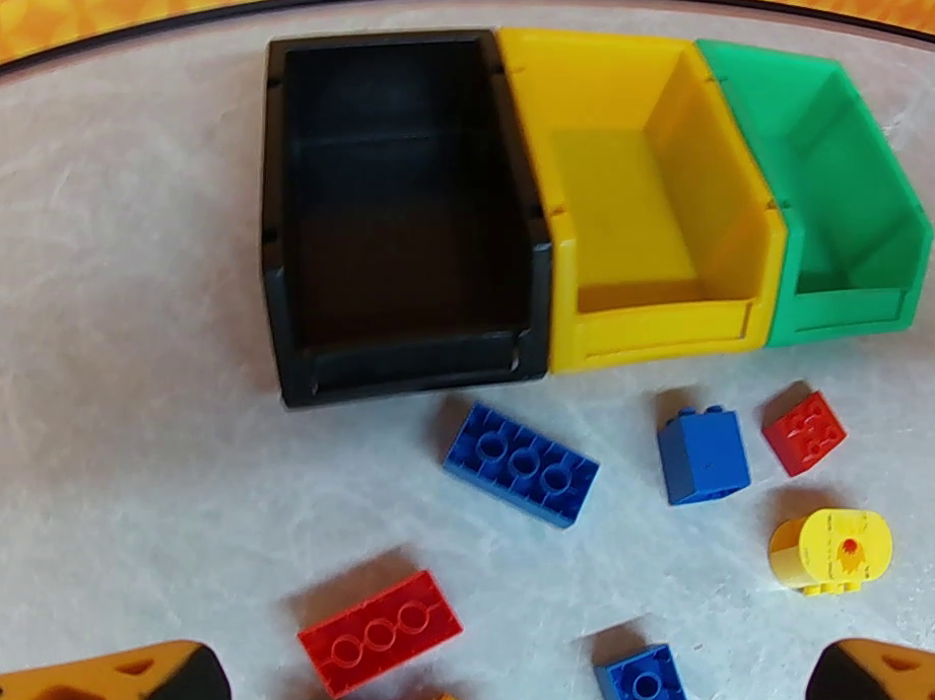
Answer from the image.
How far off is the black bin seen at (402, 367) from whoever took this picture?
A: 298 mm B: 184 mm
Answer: A: 298 mm
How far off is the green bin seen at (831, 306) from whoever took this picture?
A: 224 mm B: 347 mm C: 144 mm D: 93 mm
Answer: B: 347 mm
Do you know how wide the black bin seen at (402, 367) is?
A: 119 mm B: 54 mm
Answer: A: 119 mm
